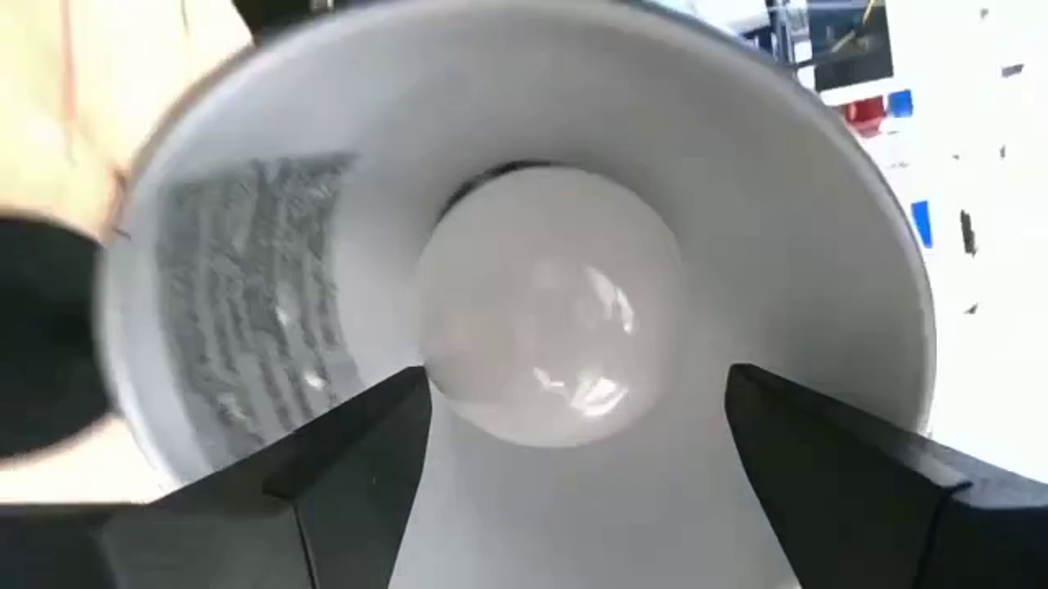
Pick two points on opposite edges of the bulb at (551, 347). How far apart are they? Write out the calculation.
Actual span ≈ 6.7 cm
Opposite edges: (551, 167), (551, 447)
Span in the image = 447 - 167 = 280 px
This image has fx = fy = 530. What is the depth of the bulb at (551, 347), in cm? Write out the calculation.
Distance = focal length * actual span / span in the image = 530 * 6.7 / 280 = 12.7 cm
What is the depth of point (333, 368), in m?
0.12
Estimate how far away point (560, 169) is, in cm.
12.6
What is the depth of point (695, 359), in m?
0.13
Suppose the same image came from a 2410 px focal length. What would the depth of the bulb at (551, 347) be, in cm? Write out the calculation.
Distance = focal length * actual span / span in the image = 2410 * 6.7 / 280 = 57.7 cm
